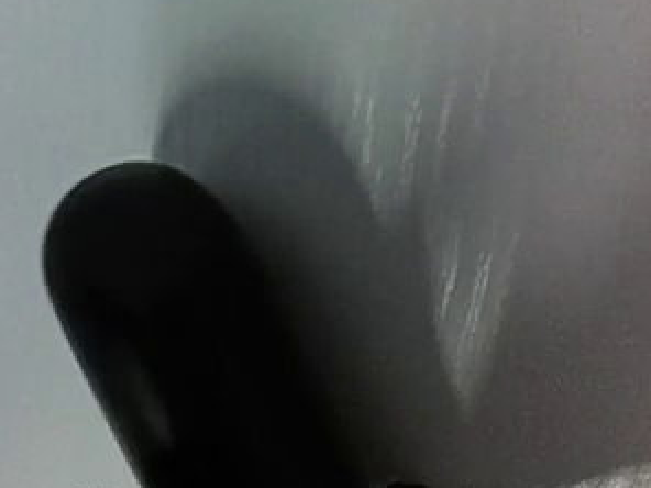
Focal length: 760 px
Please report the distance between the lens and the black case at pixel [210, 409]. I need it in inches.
3.4 inches.
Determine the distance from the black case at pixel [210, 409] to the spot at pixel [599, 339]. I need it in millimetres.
44 millimetres.
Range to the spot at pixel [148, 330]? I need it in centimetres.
8.5 centimetres.
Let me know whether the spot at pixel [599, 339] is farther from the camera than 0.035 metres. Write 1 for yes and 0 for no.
1
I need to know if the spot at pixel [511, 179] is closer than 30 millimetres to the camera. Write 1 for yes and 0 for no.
0
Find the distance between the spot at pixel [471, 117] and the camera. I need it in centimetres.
7.8 centimetres.
